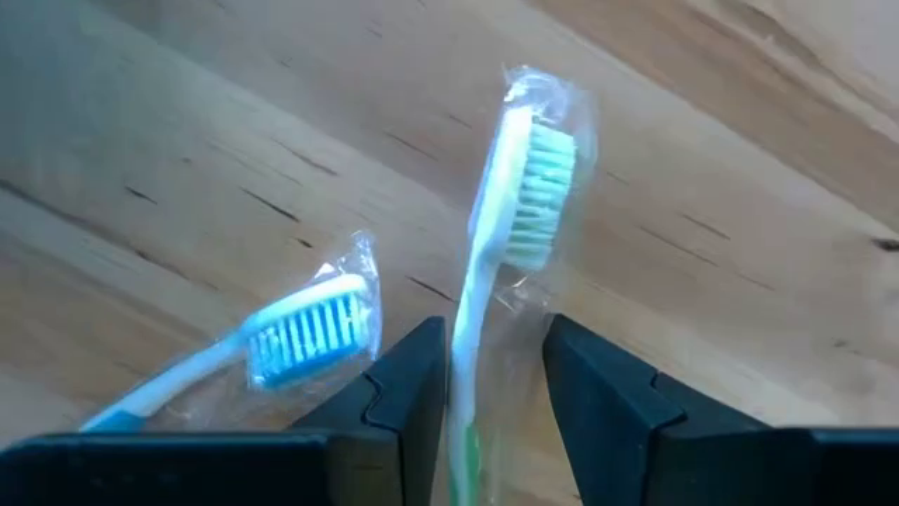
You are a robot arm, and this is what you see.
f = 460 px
If the image were flipped horizontally, which would be further left, the green-bristled toothbrush at (523, 197) or the blue-bristled toothbrush at (304, 335)?
(a) the green-bristled toothbrush (b) the blue-bristled toothbrush

(a)

A vertical line sweeps across the photo from right to left. Which does it reach last, the blue-bristled toothbrush at (304, 335) or the green-bristled toothbrush at (523, 197)?
(a) the blue-bristled toothbrush (b) the green-bristled toothbrush

(a)

If the photo is cropped starting at the lower edge, would the green-bristled toothbrush at (523, 197) be removed before the blue-bristled toothbrush at (304, 335)?
(a) no (b) yes

(a)

